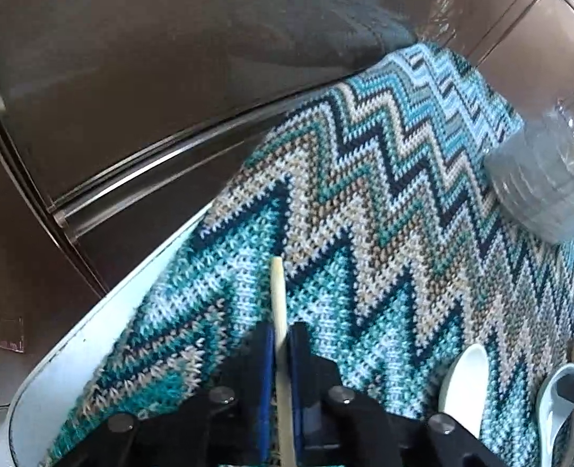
the spoons at pixel (467, 381) depth from viewpoint (m): 0.131
larger camera distance the basket at pixel (551, 184) or the pale wooden chopstick at pixel (279, 296): basket
the point at (475, 175) depth (m): 0.232
camera range to the point at (155, 257) (m): 0.131
the point at (237, 179) vs the point at (518, 197) farther: point at (518, 197)
the point at (376, 384) depth value (m): 0.130
far object the point at (78, 67) vs the point at (245, 102): point at (245, 102)
